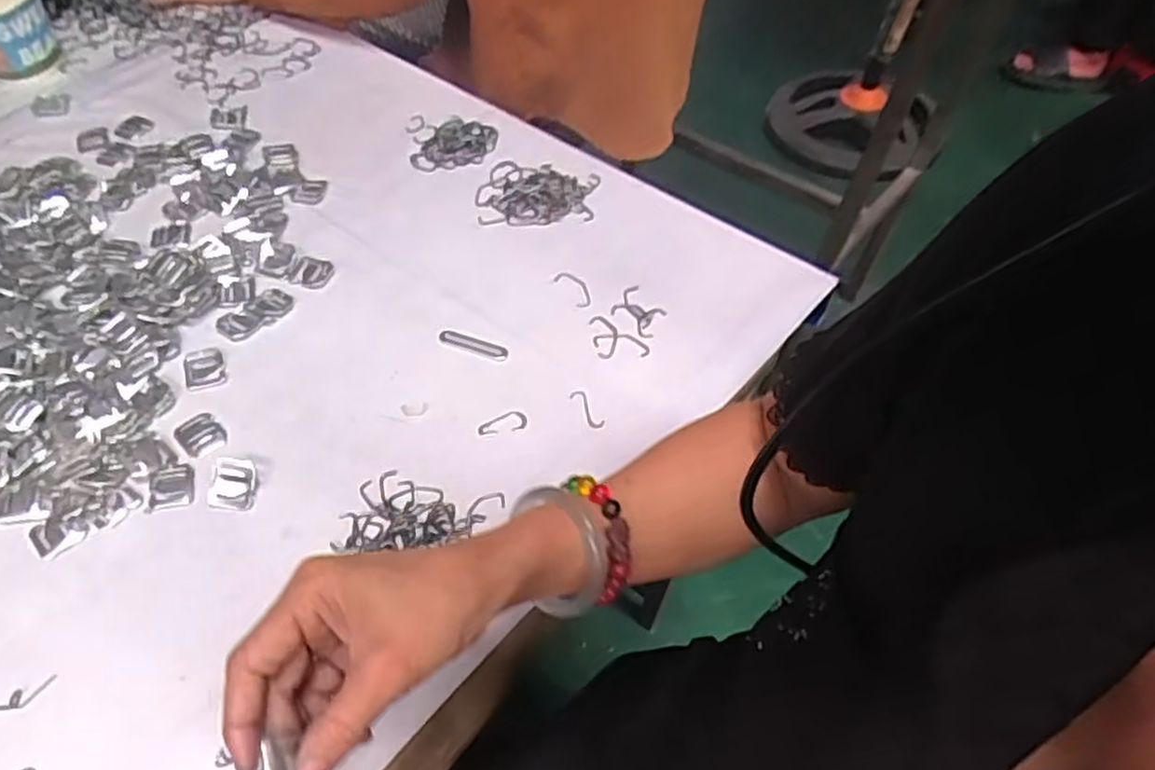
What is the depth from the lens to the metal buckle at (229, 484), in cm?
52.3
